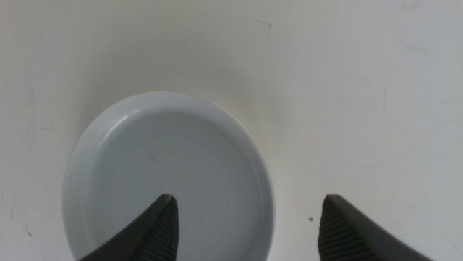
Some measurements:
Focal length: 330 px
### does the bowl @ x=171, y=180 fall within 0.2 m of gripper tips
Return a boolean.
True

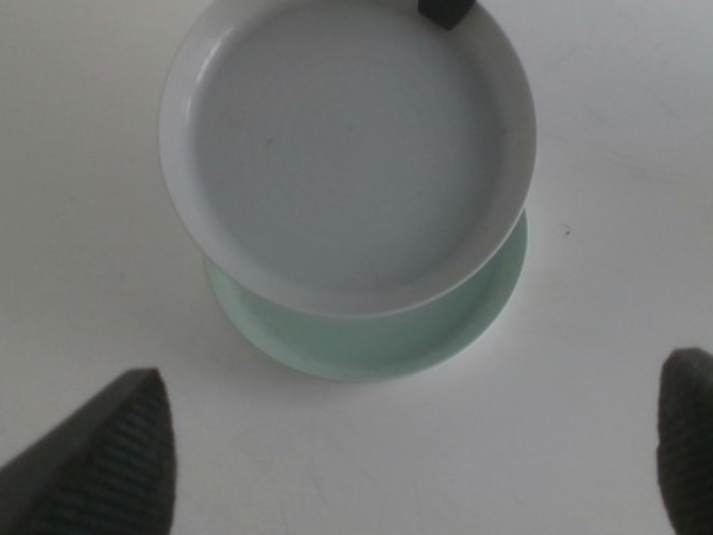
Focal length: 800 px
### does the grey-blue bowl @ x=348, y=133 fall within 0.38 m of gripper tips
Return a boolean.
True

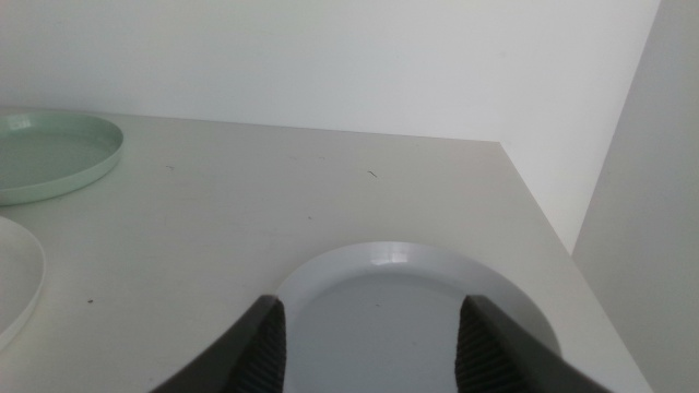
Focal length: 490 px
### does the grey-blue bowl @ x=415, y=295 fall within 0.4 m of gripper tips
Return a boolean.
True

